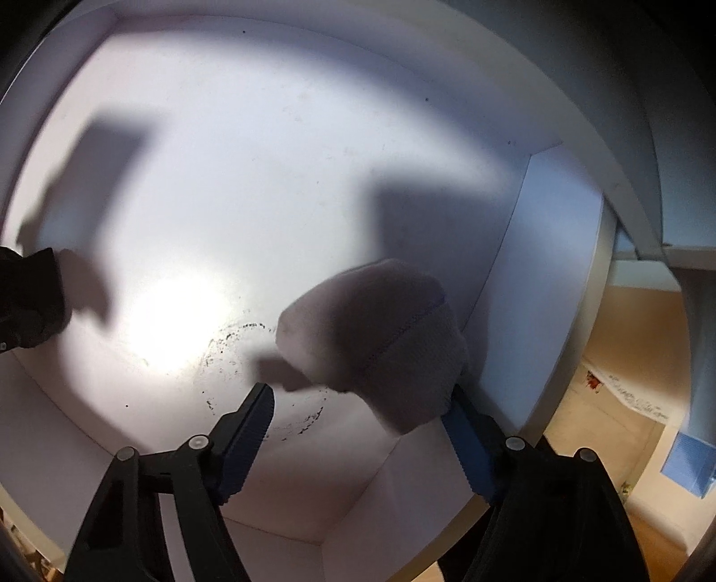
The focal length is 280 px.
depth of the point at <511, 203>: 14.6cm
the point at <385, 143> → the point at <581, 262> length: 11.5cm
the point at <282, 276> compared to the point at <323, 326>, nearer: the point at <323, 326>
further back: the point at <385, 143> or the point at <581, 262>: the point at <385, 143>
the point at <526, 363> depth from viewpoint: 10.0cm
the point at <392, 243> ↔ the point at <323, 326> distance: 6.1cm
